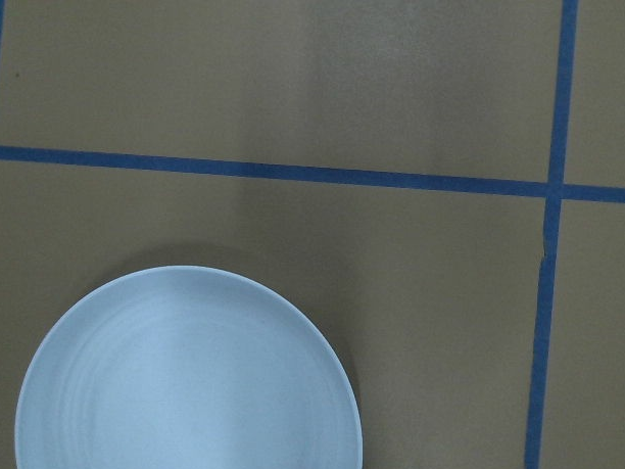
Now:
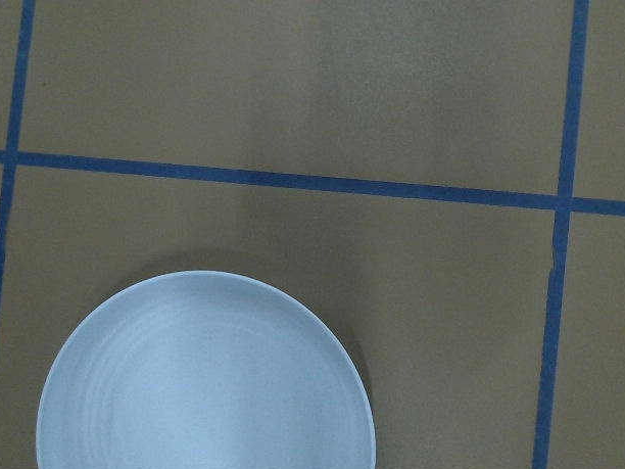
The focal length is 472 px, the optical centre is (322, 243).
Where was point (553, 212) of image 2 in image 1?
[544, 199]
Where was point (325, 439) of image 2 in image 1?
[311, 436]
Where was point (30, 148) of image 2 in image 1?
[1, 141]
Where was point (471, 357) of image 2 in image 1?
[460, 350]
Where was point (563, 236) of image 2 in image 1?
[554, 224]
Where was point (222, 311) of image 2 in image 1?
[203, 306]
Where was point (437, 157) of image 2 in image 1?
[424, 145]
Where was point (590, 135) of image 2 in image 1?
[582, 119]
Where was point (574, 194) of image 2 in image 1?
[565, 181]
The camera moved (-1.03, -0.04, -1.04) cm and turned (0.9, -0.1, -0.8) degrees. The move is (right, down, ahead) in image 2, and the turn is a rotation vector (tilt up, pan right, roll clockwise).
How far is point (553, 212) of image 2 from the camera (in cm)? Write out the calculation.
Match in image 1: (544, 199)
Lens distortion: small
With the camera's turn undone = (544, 199) rotated by (-0.9, 0.1, 0.8) degrees = (545, 210)
Parallax in x = 545 - 553 = -8 px, too small to triangulate
Depth by eye: about 32.8 cm
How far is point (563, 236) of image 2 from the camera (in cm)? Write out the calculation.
Match in image 1: (554, 224)
Lens distortion: small
With the camera's turn undone = (554, 224) rotated by (-0.9, 0.1, 0.8) degrees = (555, 235)
Parallax in x = 555 - 563 = -8 px, too small to triangulate
Depth by eye: about 32.7 cm
